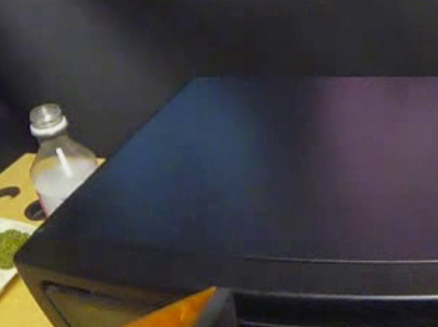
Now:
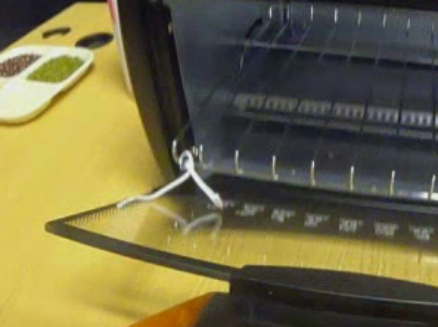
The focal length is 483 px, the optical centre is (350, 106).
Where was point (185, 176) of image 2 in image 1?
out of view
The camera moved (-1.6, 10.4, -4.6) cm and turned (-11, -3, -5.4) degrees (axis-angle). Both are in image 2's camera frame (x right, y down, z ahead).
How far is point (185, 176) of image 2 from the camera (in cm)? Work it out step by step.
Match in image 1: out of view, so can't triangulate
Depth by eye: about 28.5 cm
